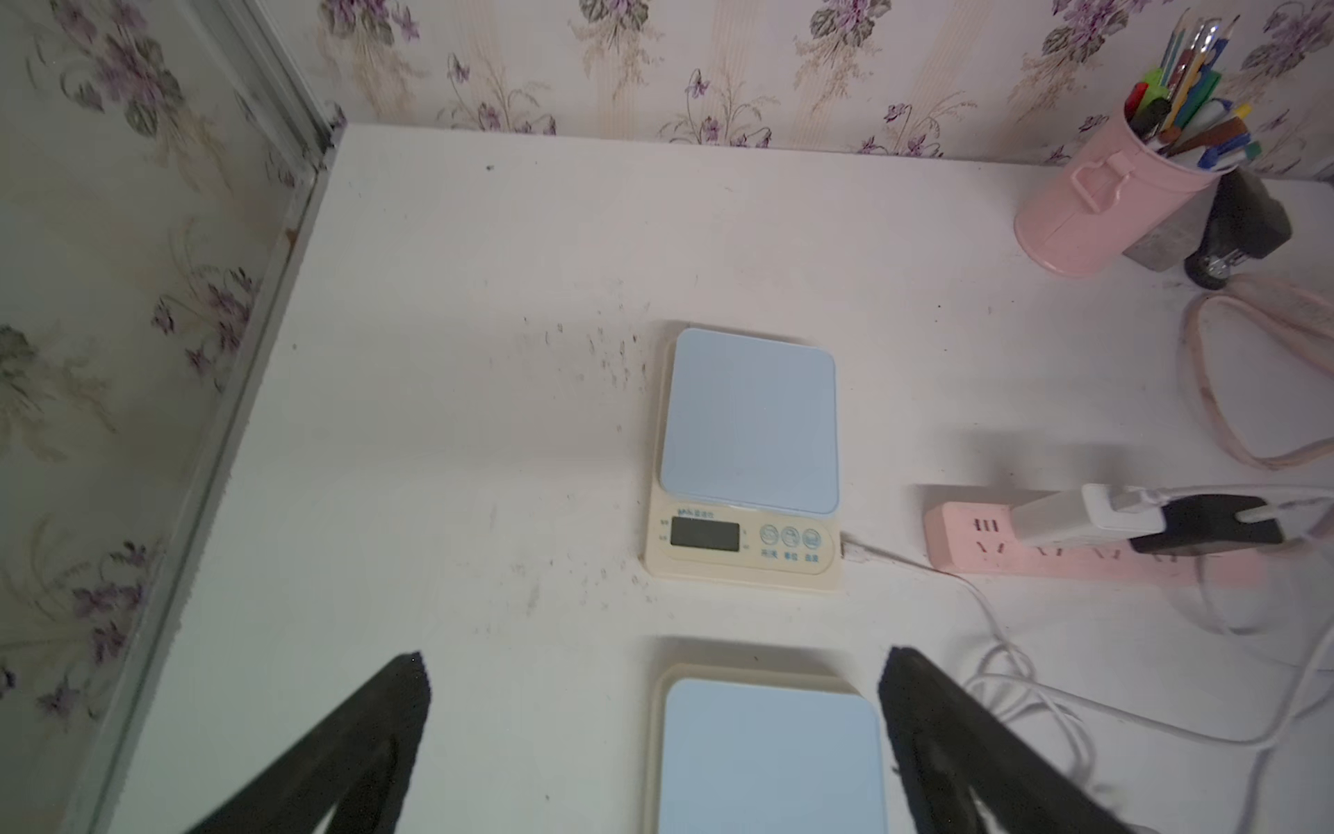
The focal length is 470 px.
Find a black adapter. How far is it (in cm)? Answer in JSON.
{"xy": [1202, 531], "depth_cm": 28.7}
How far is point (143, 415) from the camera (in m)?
0.338
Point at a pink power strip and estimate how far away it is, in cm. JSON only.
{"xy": [970, 534], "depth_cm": 32.4}
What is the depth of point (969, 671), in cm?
31.6
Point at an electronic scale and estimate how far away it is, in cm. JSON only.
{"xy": [743, 499], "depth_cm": 31.9}
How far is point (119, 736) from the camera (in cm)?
29.1
